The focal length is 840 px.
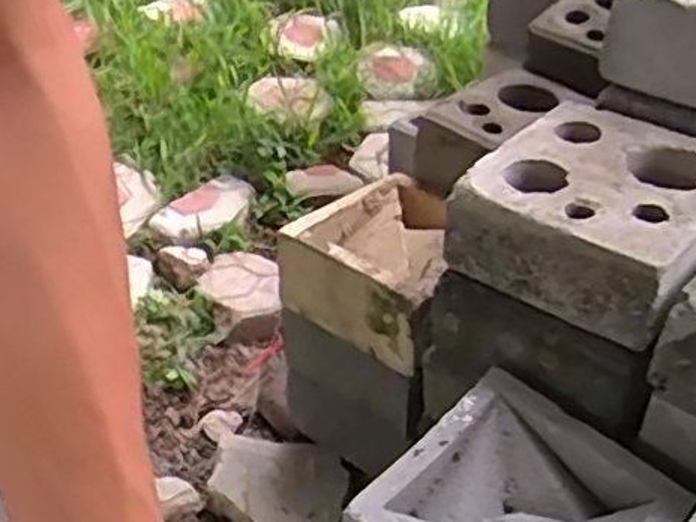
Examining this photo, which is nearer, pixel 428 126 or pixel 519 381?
pixel 519 381

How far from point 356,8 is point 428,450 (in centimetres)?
137.5

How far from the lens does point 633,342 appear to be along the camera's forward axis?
2.143 feet

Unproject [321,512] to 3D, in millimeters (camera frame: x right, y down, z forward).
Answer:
(-31, 297, 970)

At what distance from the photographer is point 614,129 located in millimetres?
772

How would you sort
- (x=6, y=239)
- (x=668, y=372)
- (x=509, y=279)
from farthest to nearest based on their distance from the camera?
1. (x=509, y=279)
2. (x=668, y=372)
3. (x=6, y=239)

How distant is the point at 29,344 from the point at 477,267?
49.6cm

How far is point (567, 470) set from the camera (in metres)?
0.696

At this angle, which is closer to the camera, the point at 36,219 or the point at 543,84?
the point at 36,219

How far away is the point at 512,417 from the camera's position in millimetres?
706

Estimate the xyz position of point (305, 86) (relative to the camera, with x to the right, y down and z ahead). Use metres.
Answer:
(-0.084, -0.345, 1.694)

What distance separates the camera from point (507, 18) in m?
1.318

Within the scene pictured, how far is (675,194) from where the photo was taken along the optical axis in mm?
679

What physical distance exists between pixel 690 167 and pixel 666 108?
0.319 feet

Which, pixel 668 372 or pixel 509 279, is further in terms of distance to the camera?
pixel 509 279

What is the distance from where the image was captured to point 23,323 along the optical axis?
0.286m

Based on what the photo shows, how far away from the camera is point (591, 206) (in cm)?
67.3

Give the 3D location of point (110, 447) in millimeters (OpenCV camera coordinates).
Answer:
(-88, 69, 307)

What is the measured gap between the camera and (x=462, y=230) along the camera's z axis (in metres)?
0.729

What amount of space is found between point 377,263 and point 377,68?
1.020m

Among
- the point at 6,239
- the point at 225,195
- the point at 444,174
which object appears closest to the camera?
the point at 6,239

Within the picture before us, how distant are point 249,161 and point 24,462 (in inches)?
49.76

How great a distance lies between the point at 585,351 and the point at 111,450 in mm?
473
